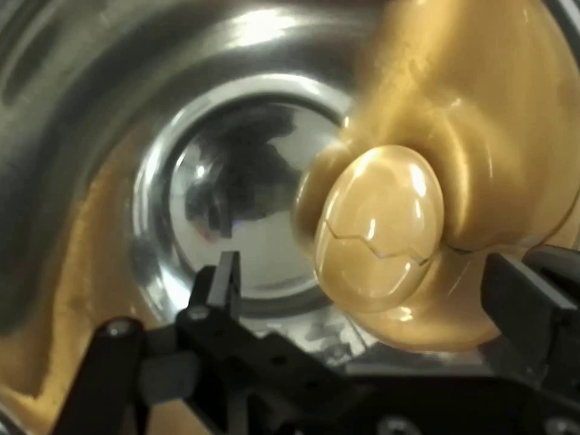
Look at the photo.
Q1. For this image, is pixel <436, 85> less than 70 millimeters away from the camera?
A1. Nope.

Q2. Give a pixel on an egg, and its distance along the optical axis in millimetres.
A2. <380, 212>, 163 millimeters

